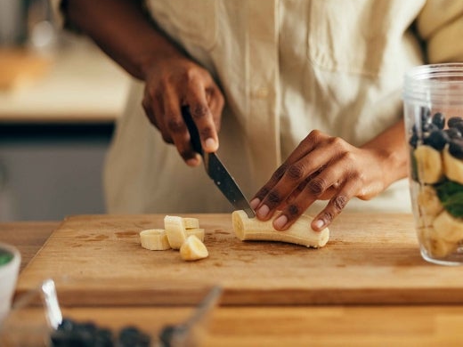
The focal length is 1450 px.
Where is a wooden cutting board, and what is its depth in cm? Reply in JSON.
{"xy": [276, 267], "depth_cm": 122.2}
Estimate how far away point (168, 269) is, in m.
1.226
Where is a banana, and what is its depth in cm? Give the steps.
Location: (279, 236)
Edge pixels: (231, 222), (328, 238)
Size in pixels = √((328 - 231)² + (238 - 222)²) = 98 px
Actual size ≈ 8.6 cm
Distance from the camera = focal length · actual size / size in pixels = 1450 · 8.6 / 98 = 127.2 cm
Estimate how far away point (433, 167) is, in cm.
119.1
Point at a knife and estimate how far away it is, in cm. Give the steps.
Location: (217, 169)
Edge pixels: (182, 108), (249, 217)
Size in pixels = √((249 - 182)² + (217 - 108)²) = 128 px
Actual size ≈ 11.8 cm
Distance from the camera = focal length · actual size / size in pixels = 1450 · 11.8 / 128 = 133.7 cm
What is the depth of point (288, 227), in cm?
126.6
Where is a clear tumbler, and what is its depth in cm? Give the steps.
Location: (460, 157)
Edge pixels: (460, 63), (460, 262)
Size in pixels = 262 - 63 = 199 px
Actual size ≈ 16.6 cm
Distance from the camera = focal length · actual size / size in pixels = 1450 · 16.6 / 199 = 121.0 cm
